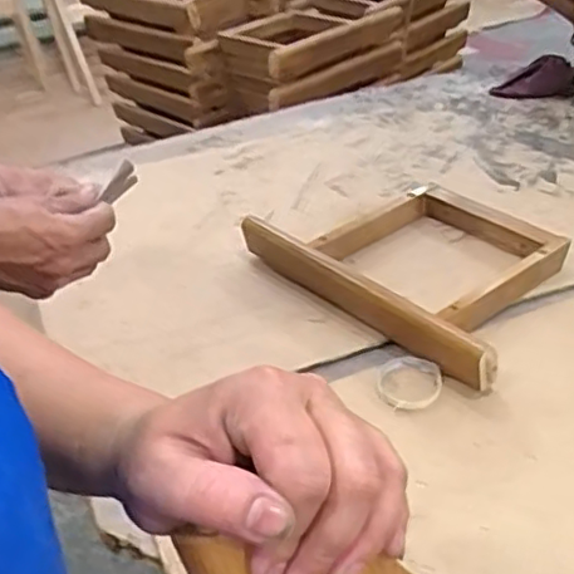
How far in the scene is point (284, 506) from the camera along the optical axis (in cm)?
23.4

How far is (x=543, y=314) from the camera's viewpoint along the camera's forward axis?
3.322 feet

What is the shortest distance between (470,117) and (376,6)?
0.794 metres

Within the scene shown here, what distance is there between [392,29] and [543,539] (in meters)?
1.804

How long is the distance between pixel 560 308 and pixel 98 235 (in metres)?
0.654

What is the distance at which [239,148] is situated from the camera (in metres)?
1.631

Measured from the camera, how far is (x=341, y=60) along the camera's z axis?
196.7cm

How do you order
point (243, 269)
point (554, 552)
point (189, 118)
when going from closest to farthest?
point (554, 552), point (243, 269), point (189, 118)

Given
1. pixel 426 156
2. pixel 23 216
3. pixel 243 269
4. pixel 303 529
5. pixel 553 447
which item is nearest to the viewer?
pixel 303 529

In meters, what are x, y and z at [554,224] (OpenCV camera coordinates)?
(0.433, -0.102, 1.183)

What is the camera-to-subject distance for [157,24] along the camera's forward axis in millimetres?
2312

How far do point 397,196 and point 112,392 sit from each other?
42.31 inches

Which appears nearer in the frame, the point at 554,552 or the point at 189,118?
the point at 554,552

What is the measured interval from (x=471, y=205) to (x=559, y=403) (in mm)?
447

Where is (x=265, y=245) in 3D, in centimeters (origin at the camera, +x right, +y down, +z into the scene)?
(-3.1, -6.2, 117.9)

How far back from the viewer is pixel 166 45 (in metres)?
2.329

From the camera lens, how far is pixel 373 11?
2.258 m

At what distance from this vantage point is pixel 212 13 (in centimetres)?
249.8

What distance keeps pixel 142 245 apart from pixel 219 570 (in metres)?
1.099

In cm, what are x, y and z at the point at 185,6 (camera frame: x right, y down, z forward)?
(-27.9, -78.7, 224.9)

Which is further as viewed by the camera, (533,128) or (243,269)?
(533,128)

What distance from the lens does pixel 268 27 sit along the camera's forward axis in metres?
2.454

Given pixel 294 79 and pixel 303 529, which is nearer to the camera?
pixel 303 529
